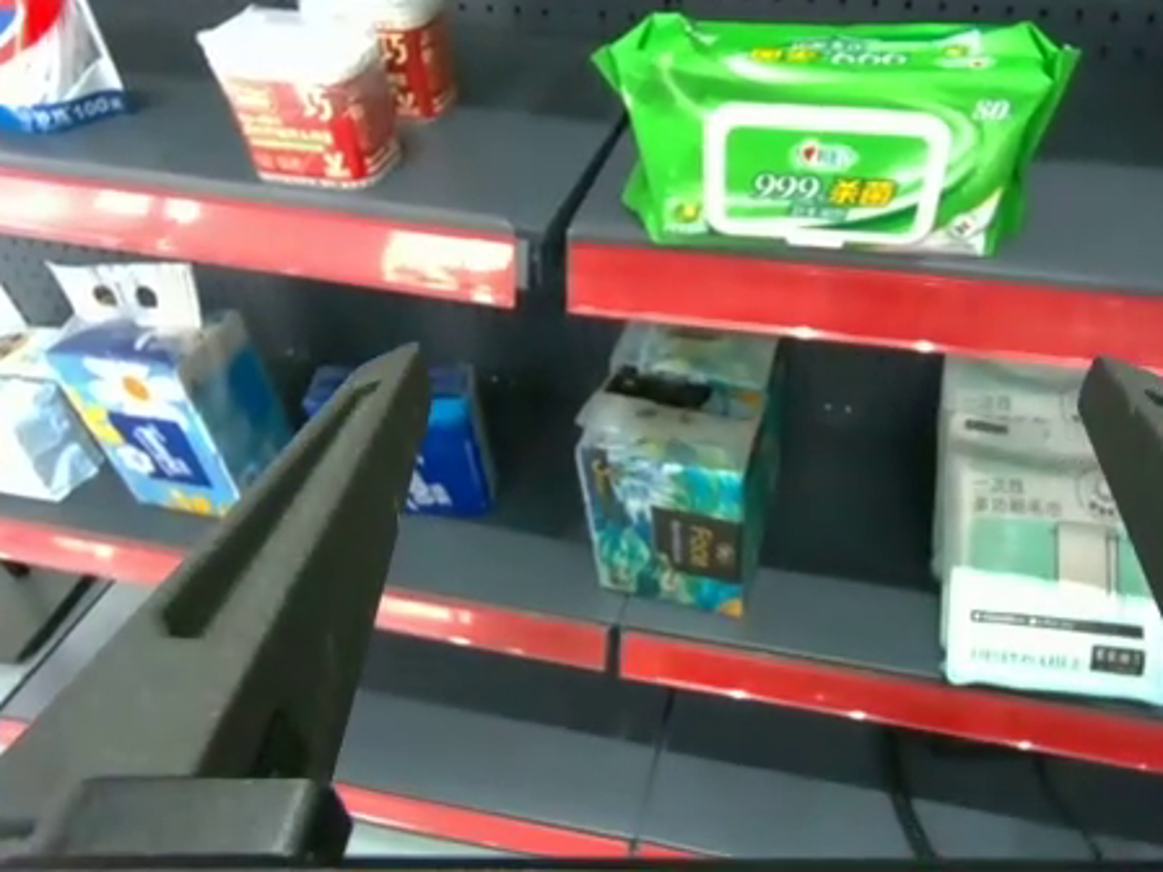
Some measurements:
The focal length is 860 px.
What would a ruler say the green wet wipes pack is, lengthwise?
196mm
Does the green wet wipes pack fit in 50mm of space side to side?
no
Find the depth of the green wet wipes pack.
401mm
